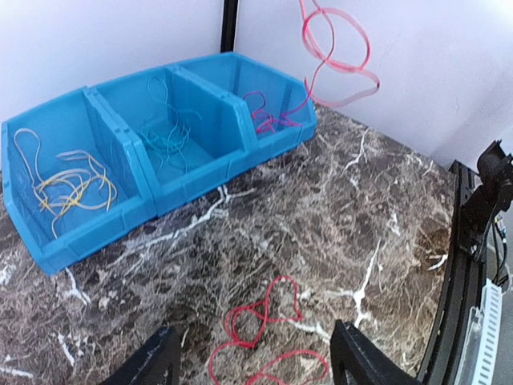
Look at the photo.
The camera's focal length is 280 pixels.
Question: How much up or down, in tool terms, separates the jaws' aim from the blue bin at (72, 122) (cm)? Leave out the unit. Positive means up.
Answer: 4.2

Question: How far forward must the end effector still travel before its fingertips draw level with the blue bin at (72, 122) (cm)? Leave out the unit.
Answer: 31.8

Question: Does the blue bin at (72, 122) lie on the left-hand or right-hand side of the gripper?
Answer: left

